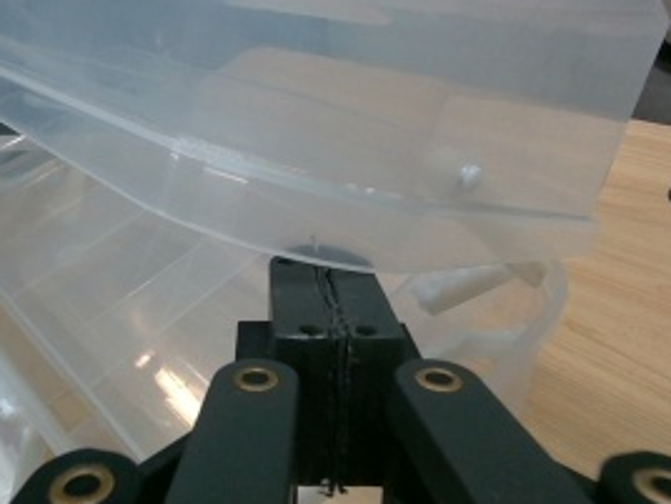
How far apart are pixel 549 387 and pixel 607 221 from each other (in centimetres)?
14.8

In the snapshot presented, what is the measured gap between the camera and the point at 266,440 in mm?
60

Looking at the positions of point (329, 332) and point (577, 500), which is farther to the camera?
point (329, 332)

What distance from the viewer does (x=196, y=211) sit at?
114 millimetres

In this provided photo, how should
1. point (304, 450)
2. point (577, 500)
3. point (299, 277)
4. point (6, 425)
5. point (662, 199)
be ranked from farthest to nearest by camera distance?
point (662, 199) > point (6, 425) > point (299, 277) > point (304, 450) > point (577, 500)

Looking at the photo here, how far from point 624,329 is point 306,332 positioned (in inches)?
11.35

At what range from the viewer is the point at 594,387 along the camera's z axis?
0.295 m

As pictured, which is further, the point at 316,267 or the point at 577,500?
the point at 316,267

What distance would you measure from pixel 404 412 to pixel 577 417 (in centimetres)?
24.7

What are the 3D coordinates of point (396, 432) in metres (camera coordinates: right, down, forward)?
(0.008, 0.024, 0.072)

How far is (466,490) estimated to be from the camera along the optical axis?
2.15 inches

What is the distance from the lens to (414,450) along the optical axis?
0.067m

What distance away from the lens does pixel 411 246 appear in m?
0.118

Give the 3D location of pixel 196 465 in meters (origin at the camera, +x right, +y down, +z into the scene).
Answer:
(-0.014, 0.022, 0.055)

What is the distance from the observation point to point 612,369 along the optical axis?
11.88 inches

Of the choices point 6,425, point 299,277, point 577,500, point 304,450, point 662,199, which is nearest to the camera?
point 577,500

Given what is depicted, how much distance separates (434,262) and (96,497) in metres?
0.091

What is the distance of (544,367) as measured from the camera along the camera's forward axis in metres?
0.306

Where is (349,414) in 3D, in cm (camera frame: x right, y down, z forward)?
(0.2, 2.5, 8.3)

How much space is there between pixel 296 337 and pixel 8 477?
0.653 feet

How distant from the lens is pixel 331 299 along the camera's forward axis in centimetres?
9.5

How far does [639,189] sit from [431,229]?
35.1cm

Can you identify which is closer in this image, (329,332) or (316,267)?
(329,332)
